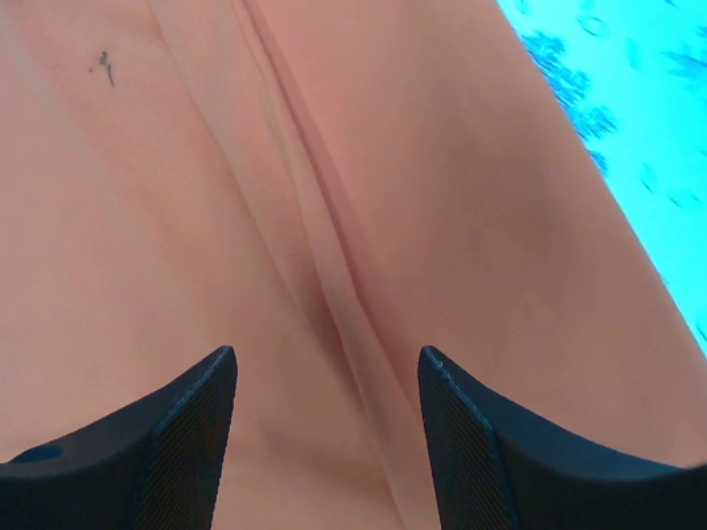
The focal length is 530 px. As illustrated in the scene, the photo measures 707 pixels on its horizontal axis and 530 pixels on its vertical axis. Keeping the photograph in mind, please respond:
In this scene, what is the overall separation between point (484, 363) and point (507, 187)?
0.059m

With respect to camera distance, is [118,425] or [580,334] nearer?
[118,425]

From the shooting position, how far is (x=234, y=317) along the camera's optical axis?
0.206 meters

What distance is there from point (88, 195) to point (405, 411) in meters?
0.163

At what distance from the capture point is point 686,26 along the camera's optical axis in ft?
0.517

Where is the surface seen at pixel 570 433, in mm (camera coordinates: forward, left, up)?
(87, -36, -28)

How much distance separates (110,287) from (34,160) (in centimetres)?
7.0

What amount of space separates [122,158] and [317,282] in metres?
0.101

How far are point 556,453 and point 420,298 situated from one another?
11.0cm

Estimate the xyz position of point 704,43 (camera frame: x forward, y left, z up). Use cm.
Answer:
(15.6, -10.1, 6.3)

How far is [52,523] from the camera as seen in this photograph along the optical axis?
5.1 cm

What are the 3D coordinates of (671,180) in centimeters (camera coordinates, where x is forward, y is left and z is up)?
(16.0, -9.5, 2.5)

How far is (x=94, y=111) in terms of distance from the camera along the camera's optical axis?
22.2 centimetres

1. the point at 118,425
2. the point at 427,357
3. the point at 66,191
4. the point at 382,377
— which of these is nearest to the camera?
the point at 118,425

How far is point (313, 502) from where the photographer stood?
0.201 m

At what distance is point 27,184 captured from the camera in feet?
0.772

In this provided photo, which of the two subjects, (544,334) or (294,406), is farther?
(294,406)

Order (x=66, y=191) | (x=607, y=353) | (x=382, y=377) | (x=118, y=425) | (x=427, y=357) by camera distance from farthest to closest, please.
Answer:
(x=66, y=191), (x=382, y=377), (x=607, y=353), (x=427, y=357), (x=118, y=425)

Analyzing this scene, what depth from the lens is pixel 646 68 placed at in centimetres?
16.1

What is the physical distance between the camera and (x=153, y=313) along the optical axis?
21.8 centimetres

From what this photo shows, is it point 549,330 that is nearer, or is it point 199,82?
point 549,330

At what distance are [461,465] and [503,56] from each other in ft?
0.431

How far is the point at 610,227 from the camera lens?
166 mm
